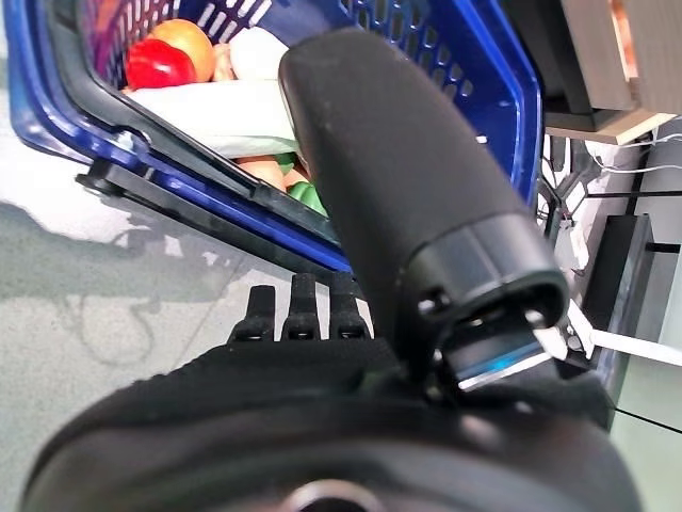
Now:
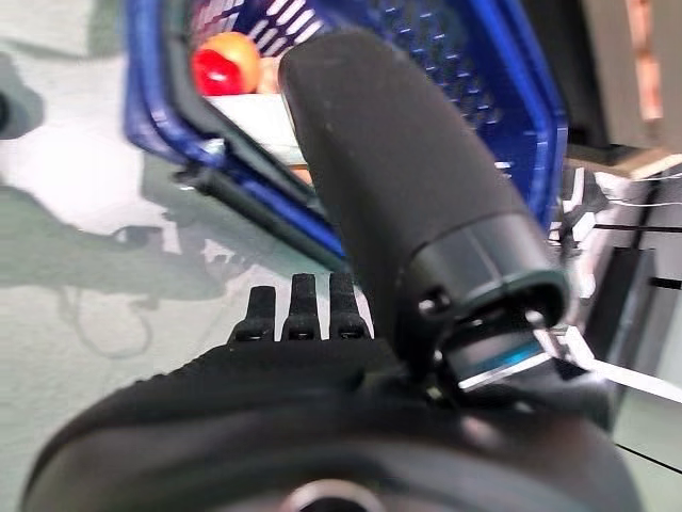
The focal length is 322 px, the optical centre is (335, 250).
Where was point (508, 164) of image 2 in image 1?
[485, 139]
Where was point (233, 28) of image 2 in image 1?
[179, 14]
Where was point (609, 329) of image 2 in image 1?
[607, 298]
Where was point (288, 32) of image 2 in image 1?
[239, 15]
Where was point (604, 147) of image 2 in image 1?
[586, 113]
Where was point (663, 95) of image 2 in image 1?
[636, 52]
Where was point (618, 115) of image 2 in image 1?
[596, 77]
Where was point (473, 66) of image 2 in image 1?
[436, 36]
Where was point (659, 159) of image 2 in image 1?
[642, 121]
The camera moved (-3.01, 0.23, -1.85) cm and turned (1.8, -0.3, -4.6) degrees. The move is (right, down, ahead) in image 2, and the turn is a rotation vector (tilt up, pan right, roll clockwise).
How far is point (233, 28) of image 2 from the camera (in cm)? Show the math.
In image 1: (179, 14)
Lens distortion: small
Without the rotation = (179, 14) rotated by (-1.8, 0.3, 4.6) degrees = (203, 18)
Shift in x = 203 - 233 = -30 px
Pixels from centre = 203 - 335 = -132 px
Depth = (focal length * move right - pixels from centre * move ahead) / shift = (322 * (-3.01) - (-132) * (-1.85)) / (-30) = (-969.22 - 244.2) / (-30) = -1213.42 / (-30) = 40.4 cm
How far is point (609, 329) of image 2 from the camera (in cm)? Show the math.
In image 1: (607, 298)
Lens distortion: small
Without the rotation = (607, 298) rotated by (-1.8, 0.3, 4.6) degrees = (606, 331)
Shift in x = 606 - 609 = -3 px, too small to triangulate
Estimated depth: about 141.5 cm
